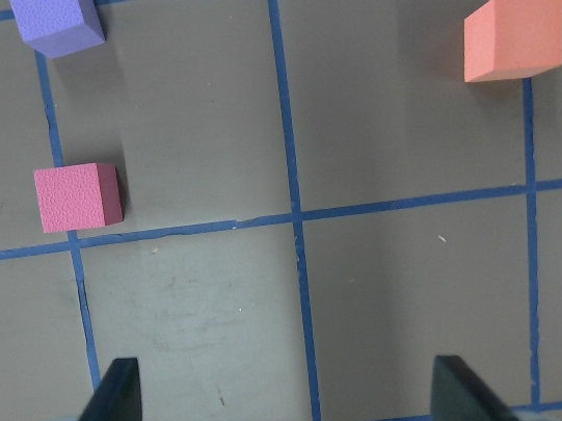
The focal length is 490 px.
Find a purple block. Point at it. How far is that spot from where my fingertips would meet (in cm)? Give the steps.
Where the fingertips would meet: at (285, 366), depth ≈ 15.9 cm
Purple block: at (58, 28), depth ≈ 42.6 cm
Forward = object depth − fingertip depth = 42.6 − 15.9 = 26.7 cm
Right of the fingertips ≈ -18.0 cm
Down from the fingertips ≈ -23.2 cm
Total distance = √(forward² + right² + down²) = √(26.7² + (-18.0)² + (-23.2)²) = 39.7 cm
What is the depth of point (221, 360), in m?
0.535
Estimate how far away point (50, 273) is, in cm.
52.6
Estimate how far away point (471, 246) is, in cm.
50.7
